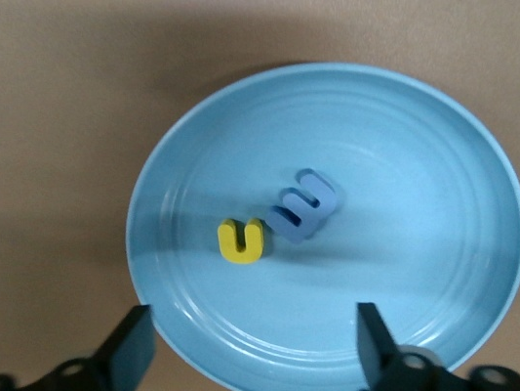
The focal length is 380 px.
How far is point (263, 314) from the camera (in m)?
0.220
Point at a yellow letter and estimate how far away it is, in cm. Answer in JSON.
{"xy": [241, 255], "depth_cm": 20.1}
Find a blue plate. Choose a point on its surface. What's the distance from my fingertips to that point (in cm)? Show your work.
Where the fingertips would meet: pixel (255, 311), depth ~ 16.4 cm
Blue plate: pixel (434, 183), depth ~ 18.8 cm
Ahead = object depth - fingertip depth = 18.8 - 16.4 = 2.4 cm
Right of the fingertips ~ 8.8 cm
Down from the fingertips ~ -5.5 cm
Distance = sqrt(ahead**2 + right**2 + down**2) = sqrt(2.4**2 + 8.8**2 + (-5.5)**2) = 10.7 cm
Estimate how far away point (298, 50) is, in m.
0.176
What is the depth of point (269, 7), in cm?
17.0
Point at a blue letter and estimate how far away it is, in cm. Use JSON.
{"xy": [303, 204], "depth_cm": 19.4}
